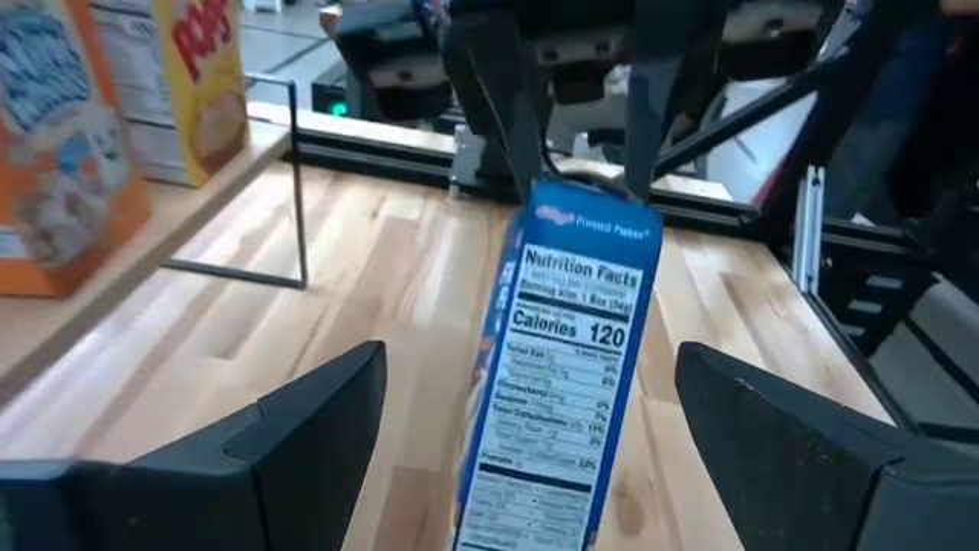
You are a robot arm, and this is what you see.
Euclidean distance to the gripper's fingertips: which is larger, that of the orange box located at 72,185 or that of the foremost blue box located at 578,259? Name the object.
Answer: The orange box
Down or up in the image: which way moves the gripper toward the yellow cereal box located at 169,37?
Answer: Up
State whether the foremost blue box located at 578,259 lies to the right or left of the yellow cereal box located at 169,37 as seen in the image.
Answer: Right
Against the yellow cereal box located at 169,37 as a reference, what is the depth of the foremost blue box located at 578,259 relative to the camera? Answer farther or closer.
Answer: Closer
